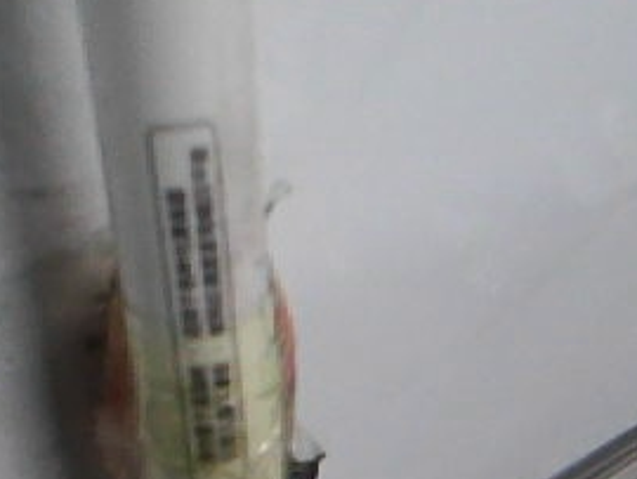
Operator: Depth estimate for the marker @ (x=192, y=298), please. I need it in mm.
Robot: 107 mm
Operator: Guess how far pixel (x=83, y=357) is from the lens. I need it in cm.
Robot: 13.2 cm
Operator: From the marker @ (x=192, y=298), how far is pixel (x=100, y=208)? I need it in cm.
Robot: 2.4 cm
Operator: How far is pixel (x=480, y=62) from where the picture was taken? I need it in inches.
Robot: 6.4 in
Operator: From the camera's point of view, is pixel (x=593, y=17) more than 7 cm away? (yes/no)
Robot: yes
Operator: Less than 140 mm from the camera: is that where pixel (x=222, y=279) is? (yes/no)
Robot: yes
